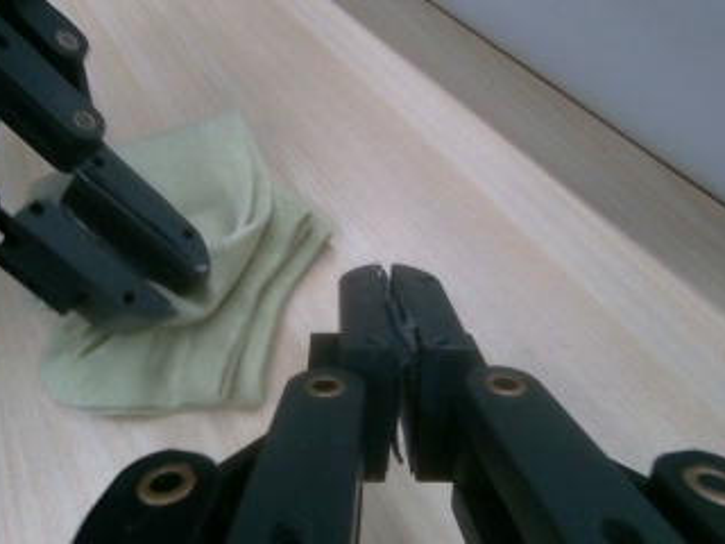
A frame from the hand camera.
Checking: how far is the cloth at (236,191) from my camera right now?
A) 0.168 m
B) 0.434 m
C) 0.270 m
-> A
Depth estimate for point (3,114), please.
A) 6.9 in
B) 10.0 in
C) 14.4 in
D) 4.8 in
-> D
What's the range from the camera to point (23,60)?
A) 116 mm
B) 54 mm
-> A
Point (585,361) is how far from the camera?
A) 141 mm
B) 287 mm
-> A
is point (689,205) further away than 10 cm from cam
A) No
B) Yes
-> B
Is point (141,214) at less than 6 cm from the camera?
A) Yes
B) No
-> B
